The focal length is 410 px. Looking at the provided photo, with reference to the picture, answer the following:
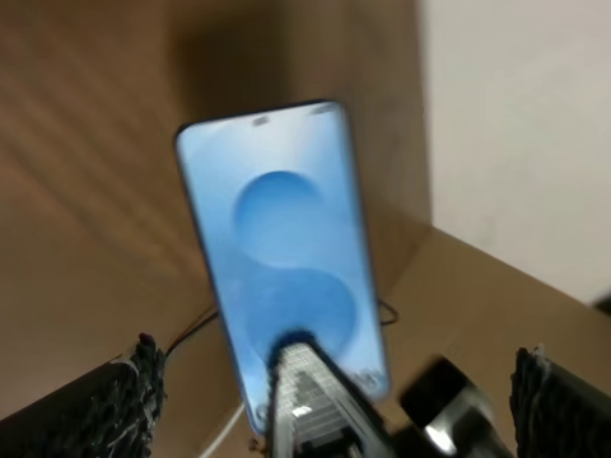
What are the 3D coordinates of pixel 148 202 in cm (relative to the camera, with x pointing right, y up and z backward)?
(-9.8, 1.6, -26.9)

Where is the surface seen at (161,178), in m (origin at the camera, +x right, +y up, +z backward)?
(-0.089, 0.031, -0.268)

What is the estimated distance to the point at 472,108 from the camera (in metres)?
0.507

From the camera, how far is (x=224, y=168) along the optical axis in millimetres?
182

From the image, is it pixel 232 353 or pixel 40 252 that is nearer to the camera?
pixel 232 353

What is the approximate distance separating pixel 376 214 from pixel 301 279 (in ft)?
1.398

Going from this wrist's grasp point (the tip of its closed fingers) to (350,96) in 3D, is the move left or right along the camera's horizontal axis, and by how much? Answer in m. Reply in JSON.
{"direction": "right", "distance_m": 0.036}

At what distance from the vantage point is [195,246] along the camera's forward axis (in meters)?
0.325

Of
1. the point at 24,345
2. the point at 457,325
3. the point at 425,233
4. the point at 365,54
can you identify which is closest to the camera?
the point at 24,345

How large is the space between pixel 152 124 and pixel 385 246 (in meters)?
0.535

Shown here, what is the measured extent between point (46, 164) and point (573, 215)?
626 mm

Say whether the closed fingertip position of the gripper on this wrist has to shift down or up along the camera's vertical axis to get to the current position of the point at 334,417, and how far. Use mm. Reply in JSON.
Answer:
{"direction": "down", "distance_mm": 59}

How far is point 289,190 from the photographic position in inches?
7.46

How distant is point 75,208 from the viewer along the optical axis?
0.763 ft

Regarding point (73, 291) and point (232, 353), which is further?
point (73, 291)

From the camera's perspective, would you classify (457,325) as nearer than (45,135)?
No

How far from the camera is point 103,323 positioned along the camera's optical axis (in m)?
0.291

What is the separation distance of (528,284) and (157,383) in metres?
0.871

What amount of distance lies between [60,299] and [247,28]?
0.649ft

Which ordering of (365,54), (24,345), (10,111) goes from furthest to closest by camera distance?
(365,54), (24,345), (10,111)

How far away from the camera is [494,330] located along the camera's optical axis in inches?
31.44

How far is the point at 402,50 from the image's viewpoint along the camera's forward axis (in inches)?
16.91

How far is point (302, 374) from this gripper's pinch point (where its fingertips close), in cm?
11.2

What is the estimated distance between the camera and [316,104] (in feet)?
0.601

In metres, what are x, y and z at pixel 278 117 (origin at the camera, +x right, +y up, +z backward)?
(-0.011, 0.048, -0.181)

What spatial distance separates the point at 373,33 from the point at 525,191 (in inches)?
14.41

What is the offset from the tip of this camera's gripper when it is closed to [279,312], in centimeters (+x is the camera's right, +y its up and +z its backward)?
(-2.0, -0.6, -10.5)
